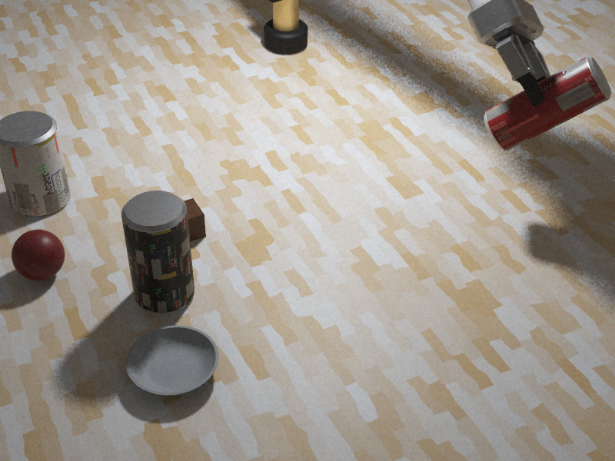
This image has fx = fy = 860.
If I drew a straight line from the ball at <38, 254> to the bowl at <172, 359>, how long would it be? Roughly is fine.
194 millimeters
I'd like the distance from the camera to the can at <556, 107>. Roughly is fine.
947 millimeters
Estimate how far from the lens the bowl at <172, 359> is. Roughly is fine.
873 millimeters
how far away is the ball at <38, 254> from the camera in this shot
Roughly is fine.
929 millimeters
What's the z-distance of the spot at pixel <49, 134> from the camera? Roughly is fine.
998 millimeters
Give me the range from the camera to the spot at pixel <182, 351>. Roughly is fine.
882 millimeters
How far does the spot at pixel <324, 370> lie from the point of view of this shot? Roughly is fine.
871 millimeters
